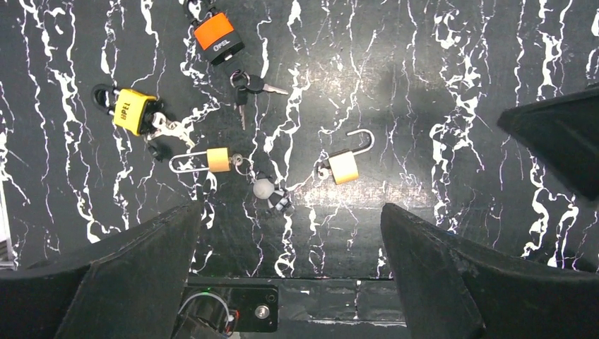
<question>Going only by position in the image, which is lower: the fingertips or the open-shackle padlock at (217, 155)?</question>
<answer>the fingertips</answer>
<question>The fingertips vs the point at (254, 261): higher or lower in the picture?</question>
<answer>higher</answer>
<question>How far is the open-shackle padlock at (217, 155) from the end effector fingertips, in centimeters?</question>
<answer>~25.4 cm</answer>
